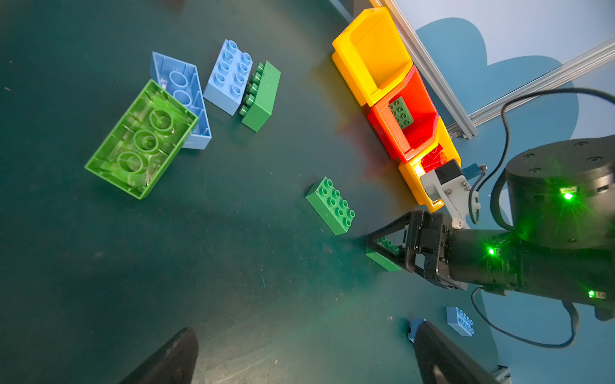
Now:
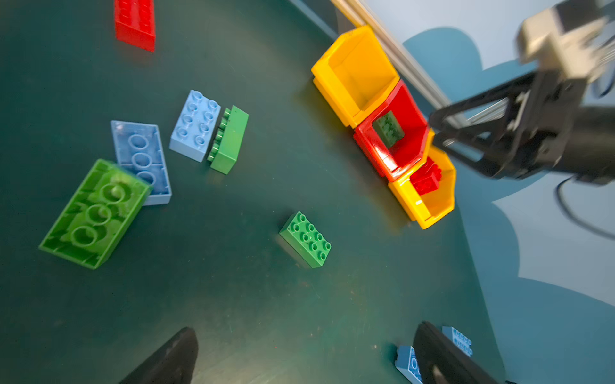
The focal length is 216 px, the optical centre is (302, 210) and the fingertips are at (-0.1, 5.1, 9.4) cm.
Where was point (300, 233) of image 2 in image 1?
[327, 197]
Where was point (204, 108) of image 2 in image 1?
[238, 59]
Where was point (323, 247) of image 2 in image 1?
[347, 214]
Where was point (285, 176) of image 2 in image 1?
[309, 144]
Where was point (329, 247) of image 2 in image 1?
[353, 215]
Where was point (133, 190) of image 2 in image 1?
[180, 121]
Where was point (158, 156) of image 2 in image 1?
[198, 97]
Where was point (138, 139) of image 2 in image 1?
[178, 76]
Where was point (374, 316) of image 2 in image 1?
[389, 289]
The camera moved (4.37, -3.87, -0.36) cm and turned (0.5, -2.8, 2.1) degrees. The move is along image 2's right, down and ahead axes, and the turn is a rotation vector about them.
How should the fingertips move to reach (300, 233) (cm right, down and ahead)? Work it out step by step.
In image 1: (327, 197)
Lens distortion: small
Corrected for the turn = (327, 197) rotated by (-0.5, 2.8, -2.1) degrees = (337, 198)
Disparity in x = 337 - 300 = 37 px
Pixels from centre = 337 - 302 = 35 px
Depth = (focal length * move right - pixels from centre * move ahead) / disparity = (216 * 4.37 - 35 * (-0.36)) / 37 = (943.92 - (-12.6)) / 37 = 956.52 / 37 = 25.9 cm
Right of the camera: about -0.3 cm
Down from the camera: about 2.5 cm
From the fingertips = (right, down, depth) - fingertips = (-0.3, 2.5, 25.9) - (-0.1, 5.1, 9.4) = (-0.2, -2.6, 16.5) cm
Would the fingertips close on that exact spot? no
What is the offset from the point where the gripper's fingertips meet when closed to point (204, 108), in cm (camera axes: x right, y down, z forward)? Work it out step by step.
In image 1: (238, 59)
Lens distortion: small, but non-square pixels can throw off triangulation
Estimated depth: about 22.9 cm
Right of the camera: about -10.5 cm
Down from the camera: about -10.2 cm
From the fingertips = (right, down, depth) - fingertips = (-10.5, -10.2, 22.9) - (-0.1, 5.1, 9.4) = (-10.4, -15.3, 13.5) cm
Would the fingertips close on that exact spot? no
